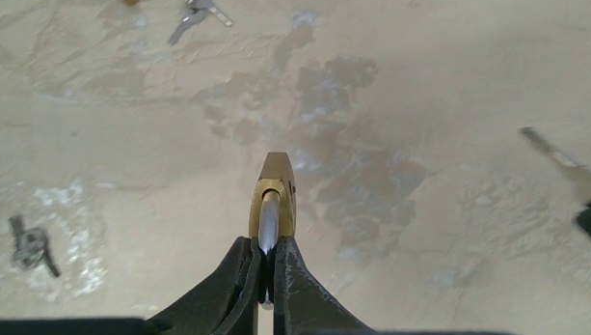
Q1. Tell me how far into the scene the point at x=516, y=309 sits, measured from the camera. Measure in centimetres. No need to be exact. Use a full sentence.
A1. The point at x=516, y=309 appears at a camera distance of 31 cm.

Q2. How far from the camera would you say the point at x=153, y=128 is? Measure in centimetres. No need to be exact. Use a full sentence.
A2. The point at x=153, y=128 appears at a camera distance of 28 cm.

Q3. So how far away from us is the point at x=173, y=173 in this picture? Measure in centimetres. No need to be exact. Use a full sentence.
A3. The camera sees the point at x=173, y=173 at a depth of 28 cm.

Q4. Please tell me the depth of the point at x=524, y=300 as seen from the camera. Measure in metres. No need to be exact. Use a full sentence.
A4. The distance between the lens and the point at x=524, y=300 is 0.31 m.

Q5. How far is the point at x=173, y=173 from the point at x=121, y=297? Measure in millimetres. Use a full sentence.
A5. The point at x=173, y=173 and the point at x=121, y=297 are 89 mm apart.

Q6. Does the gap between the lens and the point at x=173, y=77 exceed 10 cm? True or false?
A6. true

